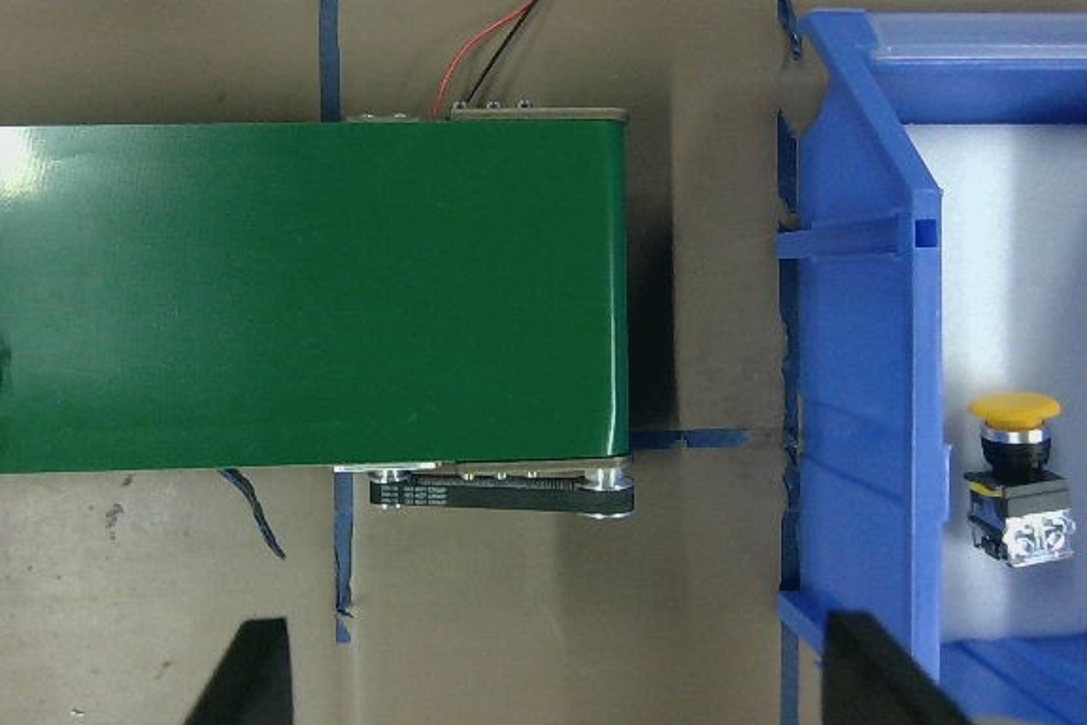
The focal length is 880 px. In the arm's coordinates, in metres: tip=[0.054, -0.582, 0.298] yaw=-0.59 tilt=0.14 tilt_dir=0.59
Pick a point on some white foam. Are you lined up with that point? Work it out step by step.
White foam: at (1014, 182)
Spot straight below the gripper: (488, 460)
Offset right in the picture ≈ 0.269 m
Offset up in the picture ≈ 0.127 m
Picture right, in the arm's axes = (cos(yaw), sin(yaw)) = (cos(-0.59), sin(-0.59)) = (0.831, -0.556)
Picture up, in the arm's axes = (-sin(yaw), cos(yaw)) = (0.556, 0.831)
Move = offset right × picture right + offset up × picture up = 0.269 × (0.831, -0.556) + 0.127 × (0.556, 0.831) = (0.294, -0.044) m
Goal = tip + move = (0.054, -0.582) + (0.294, -0.044) = (0.348, -0.626) m
Length of the move = √(0.294² + (-0.044)²) = 0.297 m
Lined up (within 0.02 m)? 0.297 ≥ 0.02, so no
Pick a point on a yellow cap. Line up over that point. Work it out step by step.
Yellow cap: at (1014, 412)
Spot straight below the gripper: (488, 460)
Offset right in the picture ≈ 0.250 m
Offset up in the picture ≈ 0.013 m
Picture right, in the arm's axes = (cos(yaw), sin(yaw)) = (cos(-0.59), sin(-0.59)) = (0.831, -0.556)
Picture up, in the arm's axes = (-sin(yaw), cos(yaw)) = (0.556, 0.831)
Move = offset right × picture right + offset up × picture up = 0.250 × (0.831, -0.556) + 0.013 × (0.556, 0.831) = (0.215, -0.128) m
Goal = tip + move = (0.054, -0.582) + (0.215, -0.128) = (0.269, -0.710) m
Length of the move = √(0.215² + (-0.128)²) = 0.250 m
Lined up before the move (within 0.02 m)? 0.250 ≥ 0.02, so no
